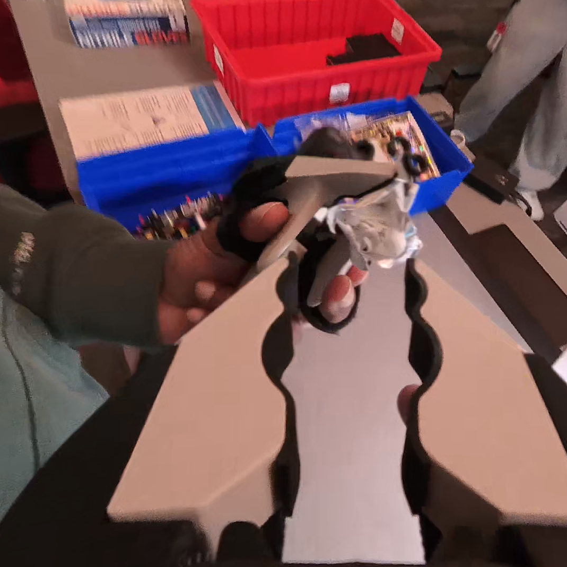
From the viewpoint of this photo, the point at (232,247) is 22.3 centimetres away.
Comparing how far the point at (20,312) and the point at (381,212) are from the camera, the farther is the point at (20,312).
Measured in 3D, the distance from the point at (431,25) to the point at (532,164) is 159.9 centimetres.
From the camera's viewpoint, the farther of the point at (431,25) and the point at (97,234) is the point at (431,25).
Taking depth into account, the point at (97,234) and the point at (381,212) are 19.1 centimetres apart.
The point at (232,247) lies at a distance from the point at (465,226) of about 66.7 centimetres.
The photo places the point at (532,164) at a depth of 157.9 centimetres.
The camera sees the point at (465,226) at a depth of 76.7 centimetres.
